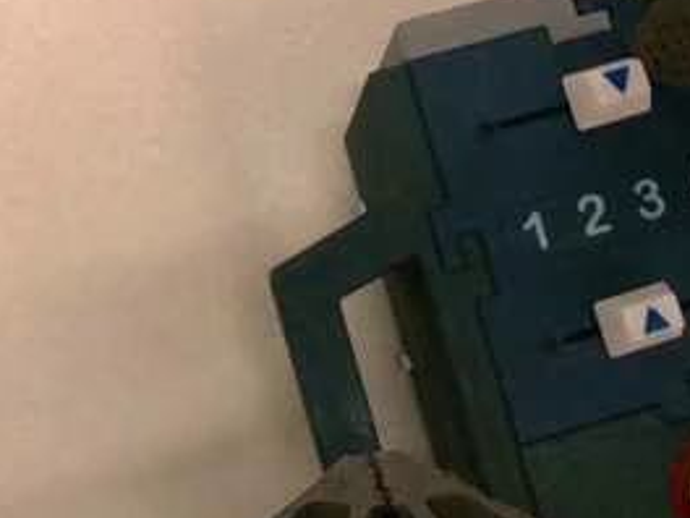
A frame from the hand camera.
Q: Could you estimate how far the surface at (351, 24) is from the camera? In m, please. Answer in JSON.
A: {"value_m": 0.375}
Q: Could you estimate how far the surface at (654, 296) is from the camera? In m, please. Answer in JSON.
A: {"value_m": 0.271}
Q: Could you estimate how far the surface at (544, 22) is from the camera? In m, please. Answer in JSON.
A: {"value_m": 0.290}
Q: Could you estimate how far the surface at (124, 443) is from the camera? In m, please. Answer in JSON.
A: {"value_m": 0.354}
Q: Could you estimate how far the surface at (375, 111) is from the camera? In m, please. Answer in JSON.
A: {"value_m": 0.295}
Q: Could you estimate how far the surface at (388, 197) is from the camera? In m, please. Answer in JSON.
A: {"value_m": 0.295}
